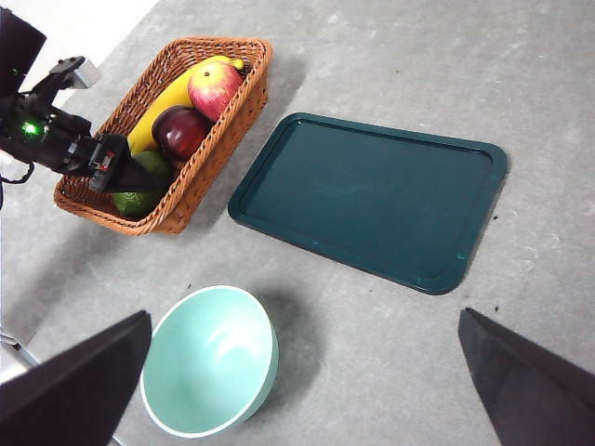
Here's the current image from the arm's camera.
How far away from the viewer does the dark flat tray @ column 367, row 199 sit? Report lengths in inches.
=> 17
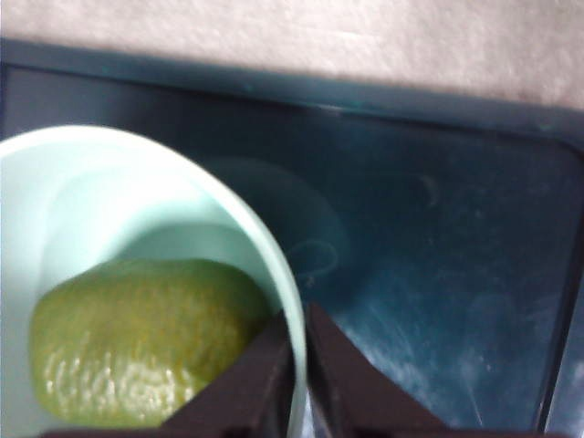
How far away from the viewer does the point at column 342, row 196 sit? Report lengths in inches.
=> 6
